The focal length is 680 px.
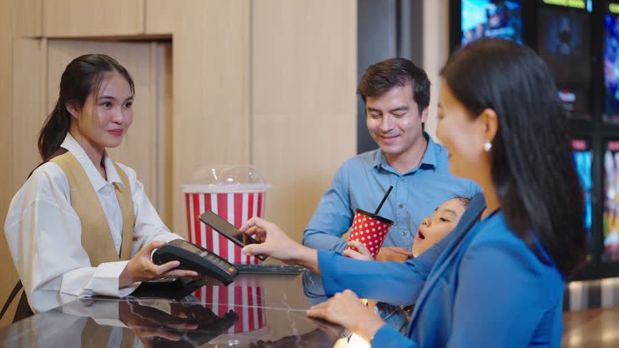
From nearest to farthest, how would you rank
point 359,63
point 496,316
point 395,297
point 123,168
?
point 496,316 → point 395,297 → point 123,168 → point 359,63

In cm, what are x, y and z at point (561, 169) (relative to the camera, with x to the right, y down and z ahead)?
(42, -1, 112)

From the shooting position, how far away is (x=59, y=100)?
218cm

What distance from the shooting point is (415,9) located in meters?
3.94

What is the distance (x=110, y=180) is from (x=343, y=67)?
190 cm

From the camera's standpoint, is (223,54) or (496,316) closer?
(496,316)

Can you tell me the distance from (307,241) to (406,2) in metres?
1.85

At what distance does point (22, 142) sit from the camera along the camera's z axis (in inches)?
153

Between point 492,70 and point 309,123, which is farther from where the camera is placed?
point 309,123

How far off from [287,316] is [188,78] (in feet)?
8.48

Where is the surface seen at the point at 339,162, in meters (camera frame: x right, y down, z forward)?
(0.17, -0.06, 3.73)

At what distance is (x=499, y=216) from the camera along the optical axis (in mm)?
1155

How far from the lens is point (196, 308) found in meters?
1.54

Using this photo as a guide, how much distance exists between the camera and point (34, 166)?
391 centimetres

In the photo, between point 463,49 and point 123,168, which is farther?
point 123,168

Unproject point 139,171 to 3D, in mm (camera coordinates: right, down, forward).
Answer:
(-1025, -13, 4134)

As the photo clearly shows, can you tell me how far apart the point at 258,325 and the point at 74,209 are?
0.80 metres

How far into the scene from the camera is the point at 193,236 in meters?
2.42

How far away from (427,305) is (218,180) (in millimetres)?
1597

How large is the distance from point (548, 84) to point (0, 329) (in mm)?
1102

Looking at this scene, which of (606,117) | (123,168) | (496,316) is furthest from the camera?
(606,117)

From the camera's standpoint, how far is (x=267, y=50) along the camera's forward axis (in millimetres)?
3777

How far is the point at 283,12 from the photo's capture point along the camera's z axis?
378cm
